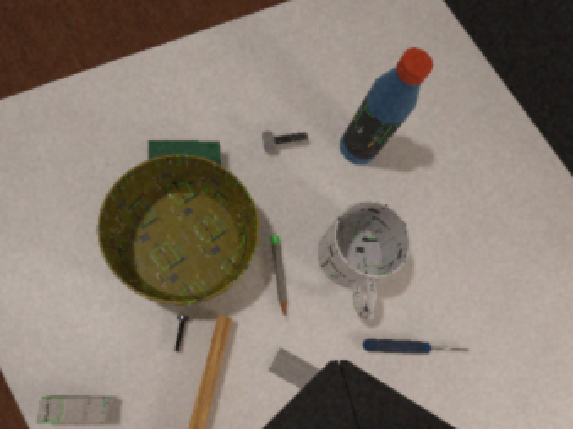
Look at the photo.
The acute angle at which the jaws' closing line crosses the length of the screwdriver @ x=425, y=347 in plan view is 2°.
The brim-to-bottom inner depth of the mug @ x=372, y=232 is 0.064 metres.
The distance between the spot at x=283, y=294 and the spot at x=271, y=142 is 0.176 metres.
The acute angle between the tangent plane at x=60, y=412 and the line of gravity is 89°.
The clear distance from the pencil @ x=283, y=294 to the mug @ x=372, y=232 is 0.043 metres.
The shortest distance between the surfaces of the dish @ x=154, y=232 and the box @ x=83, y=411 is 0.095 metres.
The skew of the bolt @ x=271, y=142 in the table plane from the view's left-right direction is 15°.
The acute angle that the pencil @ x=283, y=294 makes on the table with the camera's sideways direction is 82°.
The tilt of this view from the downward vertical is 23°.
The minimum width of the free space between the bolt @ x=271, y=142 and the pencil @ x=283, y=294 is 0.103 metres.
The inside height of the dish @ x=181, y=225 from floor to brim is 0.056 metres.
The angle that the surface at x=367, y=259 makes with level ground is 0°.
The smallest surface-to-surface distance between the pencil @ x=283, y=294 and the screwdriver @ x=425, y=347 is 0.089 metres.
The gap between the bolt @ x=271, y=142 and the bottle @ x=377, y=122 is 0.044 metres.
